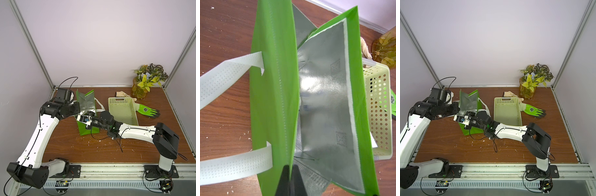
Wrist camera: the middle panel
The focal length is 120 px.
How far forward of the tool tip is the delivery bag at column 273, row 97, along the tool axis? About 0.035 meters
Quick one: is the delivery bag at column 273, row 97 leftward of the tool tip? Yep
